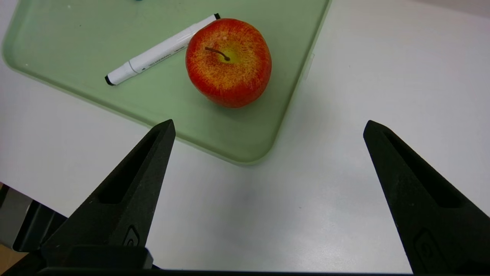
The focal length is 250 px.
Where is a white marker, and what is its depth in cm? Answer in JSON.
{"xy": [174, 44], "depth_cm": 27.9}
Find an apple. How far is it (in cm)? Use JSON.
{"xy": [228, 62], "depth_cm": 21.7}
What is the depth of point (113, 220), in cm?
6.7
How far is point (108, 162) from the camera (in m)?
0.298
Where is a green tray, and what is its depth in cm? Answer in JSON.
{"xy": [74, 38], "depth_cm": 31.8}
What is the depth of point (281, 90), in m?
0.268
